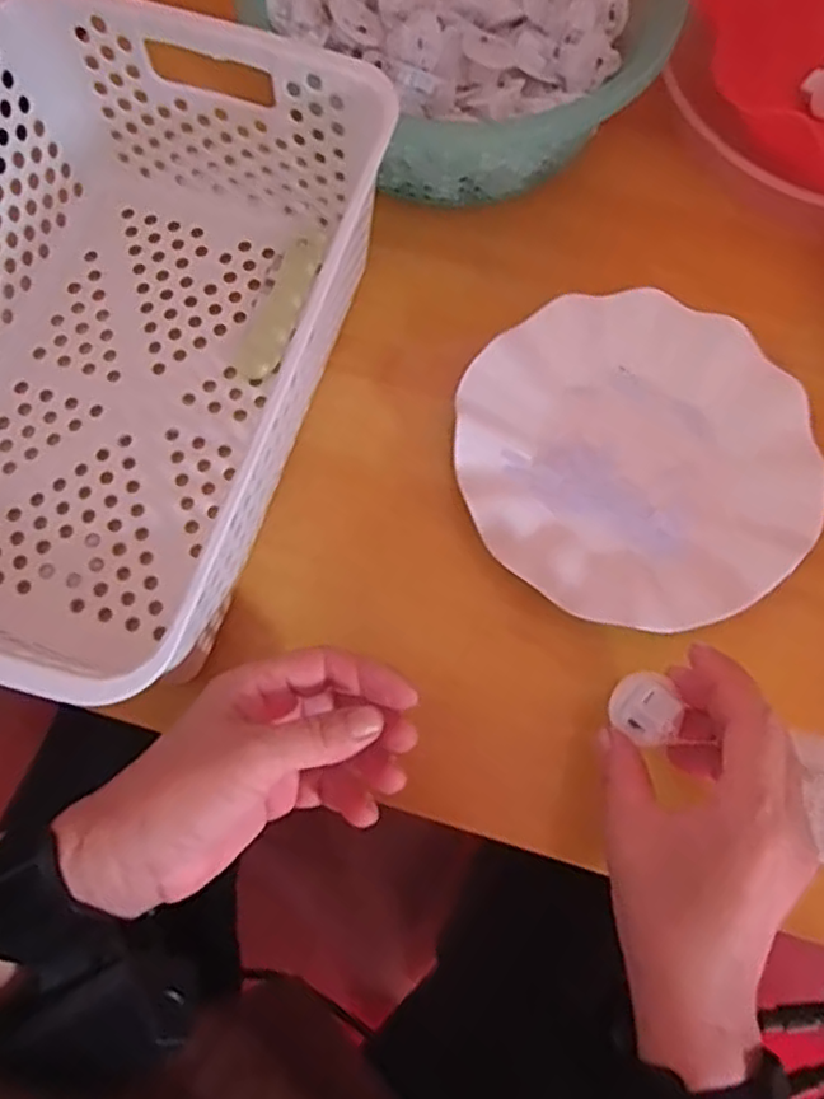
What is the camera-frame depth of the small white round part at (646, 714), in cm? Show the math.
Opposite edges: (607, 710), (684, 710)
Real size across the view ≈ 3.4 cm
Size in pixels = 684 - 607 = 77 px
Focal length ≈ 800 px
Distance = focal length · real size / size in pixels = 800 · 3.4 / 77 = 35.3 cm
